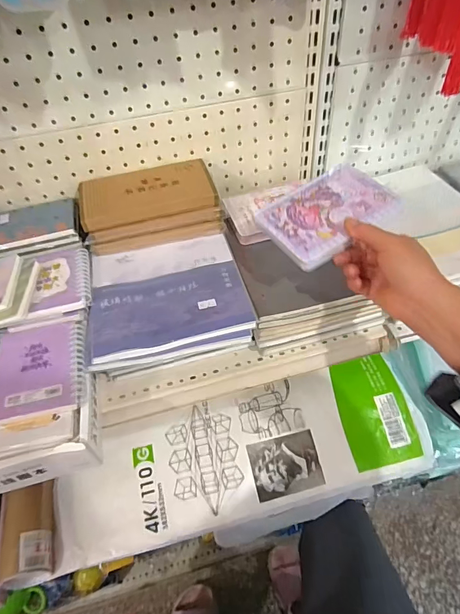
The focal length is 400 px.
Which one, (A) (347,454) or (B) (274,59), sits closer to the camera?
(B) (274,59)

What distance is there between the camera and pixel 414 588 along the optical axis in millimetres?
968

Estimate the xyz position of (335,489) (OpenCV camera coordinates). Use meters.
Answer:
(0.159, 0.275, 0.600)

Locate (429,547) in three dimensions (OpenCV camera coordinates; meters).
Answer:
(0.506, 0.609, 1.011)

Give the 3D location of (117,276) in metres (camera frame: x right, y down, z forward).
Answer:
(-0.145, -0.039, 0.515)

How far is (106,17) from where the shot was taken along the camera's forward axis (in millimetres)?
452

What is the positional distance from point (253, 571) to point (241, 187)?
935 millimetres

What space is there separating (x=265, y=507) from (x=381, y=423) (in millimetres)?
224

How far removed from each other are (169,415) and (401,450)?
0.376m

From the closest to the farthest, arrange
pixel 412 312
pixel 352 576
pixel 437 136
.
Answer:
pixel 412 312 < pixel 352 576 < pixel 437 136

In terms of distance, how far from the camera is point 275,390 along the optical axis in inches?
26.38

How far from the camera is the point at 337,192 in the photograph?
47.8 centimetres

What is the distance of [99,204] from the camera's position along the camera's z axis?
0.527 m

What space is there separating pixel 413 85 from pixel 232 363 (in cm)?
49.9

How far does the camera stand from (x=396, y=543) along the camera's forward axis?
1.028m

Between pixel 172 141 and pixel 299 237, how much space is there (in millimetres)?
256

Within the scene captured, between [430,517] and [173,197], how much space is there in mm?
1069

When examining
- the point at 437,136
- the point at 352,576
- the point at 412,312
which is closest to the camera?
the point at 412,312

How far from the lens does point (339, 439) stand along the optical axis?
0.640 metres

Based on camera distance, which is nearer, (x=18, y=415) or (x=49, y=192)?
(x=18, y=415)

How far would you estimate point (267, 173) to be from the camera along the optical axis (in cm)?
64.8

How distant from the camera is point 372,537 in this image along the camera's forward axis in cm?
62.2

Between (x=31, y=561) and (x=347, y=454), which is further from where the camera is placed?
(x=347, y=454)
